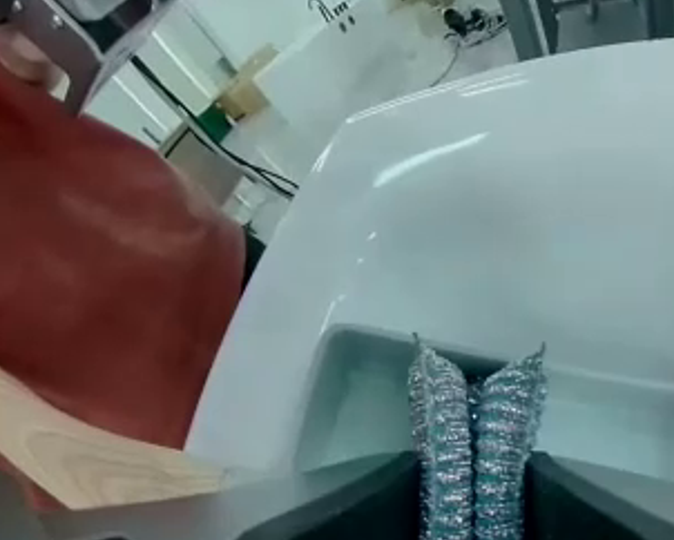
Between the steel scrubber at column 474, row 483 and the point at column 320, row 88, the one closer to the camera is the steel scrubber at column 474, row 483.
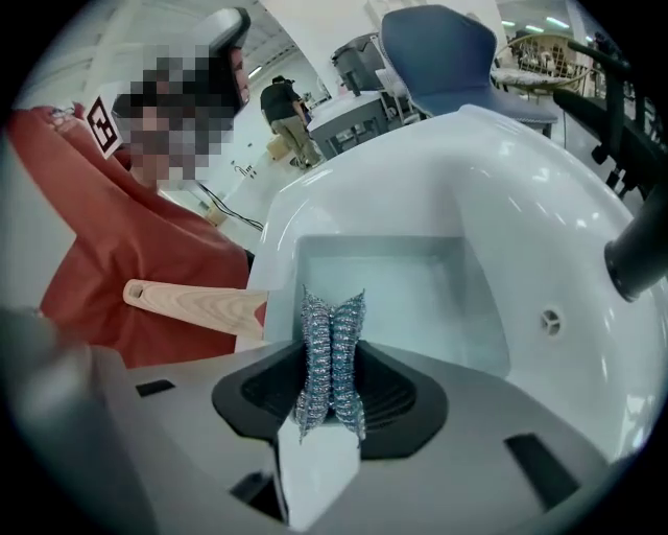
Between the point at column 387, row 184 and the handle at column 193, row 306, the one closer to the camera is the handle at column 193, row 306.
